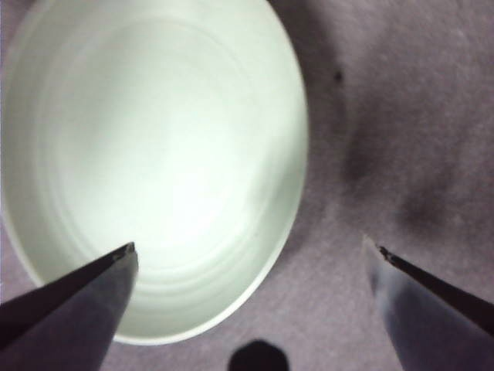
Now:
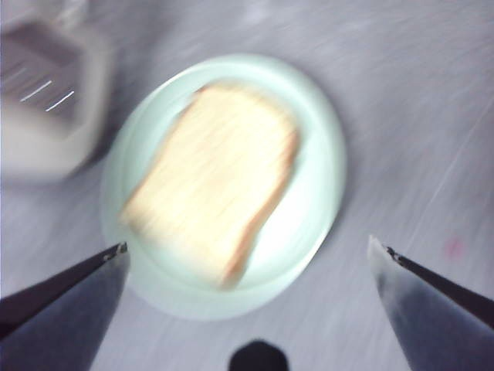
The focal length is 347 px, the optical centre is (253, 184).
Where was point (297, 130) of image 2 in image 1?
out of view
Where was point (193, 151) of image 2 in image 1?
out of view
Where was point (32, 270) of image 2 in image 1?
[8, 102]
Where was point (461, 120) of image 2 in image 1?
out of view
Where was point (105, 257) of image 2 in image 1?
on the gripper
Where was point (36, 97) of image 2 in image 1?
out of view
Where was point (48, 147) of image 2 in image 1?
out of view
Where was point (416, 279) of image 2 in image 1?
on the gripper
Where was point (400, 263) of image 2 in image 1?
on the gripper
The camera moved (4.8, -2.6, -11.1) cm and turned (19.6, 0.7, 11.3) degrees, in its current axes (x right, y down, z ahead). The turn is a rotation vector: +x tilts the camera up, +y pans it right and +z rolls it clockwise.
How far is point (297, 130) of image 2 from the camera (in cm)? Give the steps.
Match in image 1: out of view, so can't triangulate
Depth: about 25.4 cm
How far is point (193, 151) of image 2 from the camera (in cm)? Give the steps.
Match in image 1: out of view, so can't triangulate
Depth: about 28.1 cm
